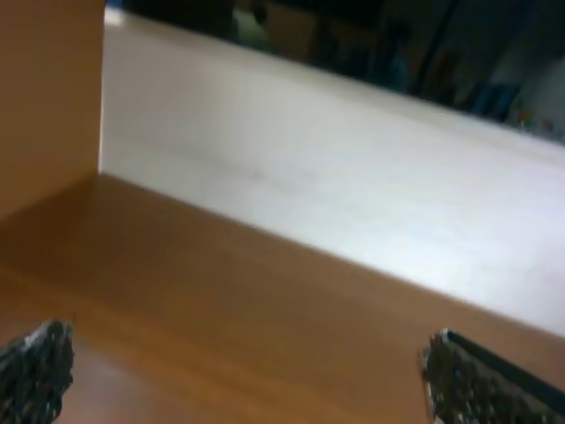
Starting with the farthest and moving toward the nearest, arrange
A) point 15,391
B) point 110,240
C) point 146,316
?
point 110,240
point 146,316
point 15,391

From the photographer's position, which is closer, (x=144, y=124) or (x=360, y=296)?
(x=360, y=296)

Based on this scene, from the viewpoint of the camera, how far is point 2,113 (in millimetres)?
621

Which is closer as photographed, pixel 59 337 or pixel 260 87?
pixel 59 337

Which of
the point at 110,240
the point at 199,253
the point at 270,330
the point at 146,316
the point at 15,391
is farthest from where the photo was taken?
the point at 199,253

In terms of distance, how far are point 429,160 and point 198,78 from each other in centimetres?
52.8

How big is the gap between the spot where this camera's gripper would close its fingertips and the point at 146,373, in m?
0.476

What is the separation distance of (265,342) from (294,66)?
0.548m

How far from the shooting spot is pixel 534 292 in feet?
2.940

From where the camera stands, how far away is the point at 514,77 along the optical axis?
0.787 meters

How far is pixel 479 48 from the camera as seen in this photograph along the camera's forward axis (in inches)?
30.85

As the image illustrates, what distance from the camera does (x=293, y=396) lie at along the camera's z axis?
544 mm

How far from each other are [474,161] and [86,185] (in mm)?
866

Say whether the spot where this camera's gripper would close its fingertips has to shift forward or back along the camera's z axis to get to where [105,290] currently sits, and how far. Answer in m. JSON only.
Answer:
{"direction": "forward", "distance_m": 0.513}

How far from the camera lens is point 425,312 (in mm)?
837

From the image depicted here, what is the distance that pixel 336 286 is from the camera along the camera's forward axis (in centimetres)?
82.5

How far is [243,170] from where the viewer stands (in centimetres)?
90.2

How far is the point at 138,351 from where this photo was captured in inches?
20.69

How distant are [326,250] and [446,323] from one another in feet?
0.993

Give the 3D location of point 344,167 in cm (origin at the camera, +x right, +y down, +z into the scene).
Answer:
(13.5, -9.8, 85.9)

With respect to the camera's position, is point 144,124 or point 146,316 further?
point 144,124

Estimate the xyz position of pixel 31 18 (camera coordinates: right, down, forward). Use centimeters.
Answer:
(-43.1, -33.2, 62.3)

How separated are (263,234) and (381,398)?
45.5 centimetres

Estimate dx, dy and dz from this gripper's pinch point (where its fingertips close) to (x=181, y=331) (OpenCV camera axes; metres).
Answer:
(-0.150, 0.151, 0.489)

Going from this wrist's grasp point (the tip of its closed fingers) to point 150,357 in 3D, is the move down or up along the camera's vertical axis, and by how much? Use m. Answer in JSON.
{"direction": "down", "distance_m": 0.170}

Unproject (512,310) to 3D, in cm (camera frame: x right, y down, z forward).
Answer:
(53.7, 23.0, 92.3)

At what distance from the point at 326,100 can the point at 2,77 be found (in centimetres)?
59.4
